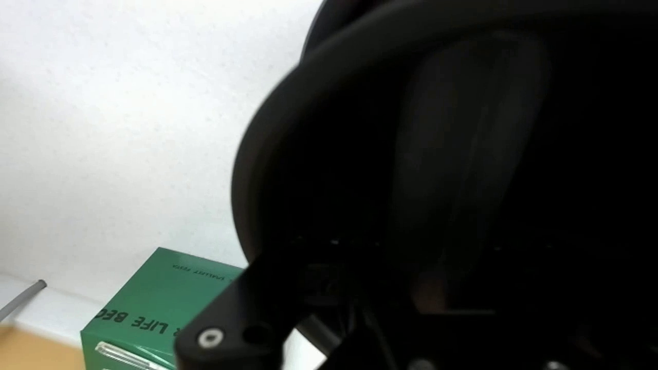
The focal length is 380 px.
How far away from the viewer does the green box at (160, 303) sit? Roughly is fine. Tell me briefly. 338 mm or so.
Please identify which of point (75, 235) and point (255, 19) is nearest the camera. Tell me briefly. Going with point (255, 19).
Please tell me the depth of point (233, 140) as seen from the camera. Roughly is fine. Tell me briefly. 336 mm.
